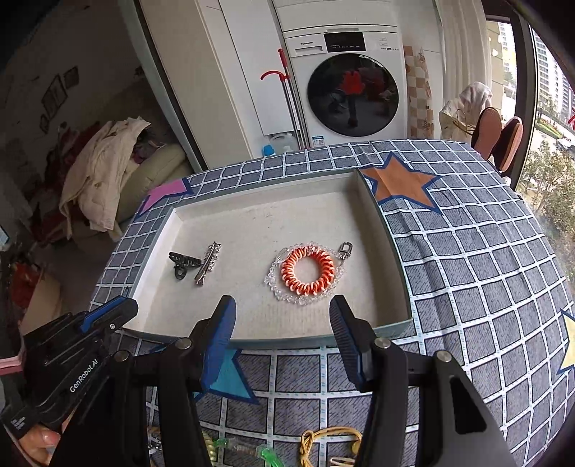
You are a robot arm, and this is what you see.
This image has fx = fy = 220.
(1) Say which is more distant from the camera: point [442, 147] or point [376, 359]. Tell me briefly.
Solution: Probably point [442, 147].
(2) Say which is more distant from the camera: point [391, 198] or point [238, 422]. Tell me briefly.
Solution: Probably point [391, 198].
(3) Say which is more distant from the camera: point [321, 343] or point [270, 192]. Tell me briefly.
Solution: Probably point [270, 192].
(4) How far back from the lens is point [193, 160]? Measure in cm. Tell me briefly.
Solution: 109.5 centimeters or so.
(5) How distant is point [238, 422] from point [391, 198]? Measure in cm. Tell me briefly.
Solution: ~31.1 centimeters
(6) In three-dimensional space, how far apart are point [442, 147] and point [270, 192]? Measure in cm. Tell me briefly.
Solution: Somewhere around 36.3 centimeters.
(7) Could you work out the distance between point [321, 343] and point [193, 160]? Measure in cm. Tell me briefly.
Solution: Looks like 120.1 centimeters.
